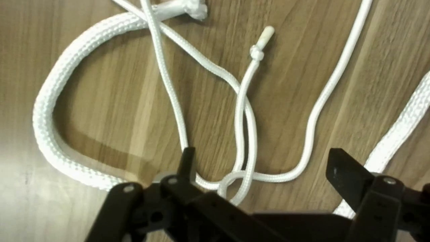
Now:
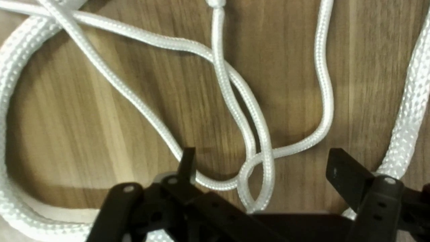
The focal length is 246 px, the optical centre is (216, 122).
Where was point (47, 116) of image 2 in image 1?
[102, 80]
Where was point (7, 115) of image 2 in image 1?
[76, 68]
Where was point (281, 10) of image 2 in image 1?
[298, 78]
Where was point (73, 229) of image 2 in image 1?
[84, 170]
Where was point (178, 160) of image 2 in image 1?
[181, 152]
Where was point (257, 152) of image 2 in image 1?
[242, 169]
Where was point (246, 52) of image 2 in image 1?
[263, 95]
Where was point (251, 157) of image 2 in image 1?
[236, 171]
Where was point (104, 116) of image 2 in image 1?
[143, 98]
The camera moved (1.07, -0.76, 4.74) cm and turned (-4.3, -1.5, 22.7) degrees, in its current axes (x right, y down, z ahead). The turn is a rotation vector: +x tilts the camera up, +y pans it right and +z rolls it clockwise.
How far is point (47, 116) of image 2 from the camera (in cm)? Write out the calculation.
Match in image 1: (102, 80)
Lens distortion: small
Without the rotation = (102, 80) rotated by (4.3, 1.5, -22.7) degrees = (98, 108)
Parallax in x = 98 - 47 = 51 px
Pixels from centre = 98 - 216 = -118 px
Depth = (focal length * move right - pixels from centre * move ahead) / parallax = (246 * 1.07 - (-118) * 4.74) / 51 = (263.22 - (-559.32)) / 51 = 822.54 / 51 = 16.1 cm
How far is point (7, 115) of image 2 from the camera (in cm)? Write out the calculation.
Match in image 1: (76, 68)
Lens distortion: small
Without the rotation = (76, 68) rotated by (4.3, 1.5, -22.7) degrees = (69, 107)
Parallax in x = 69 - 7 = 62 px
Pixels from centre = 69 - 216 = -147 px
Depth = (focal length * move right - pixels from centre * move ahead) / parallax = (246 * 1.07 - (-147) * 4.74) / 62 = (263.22 - (-696.78)) / 62 = 960 / 62 = 15.5 cm
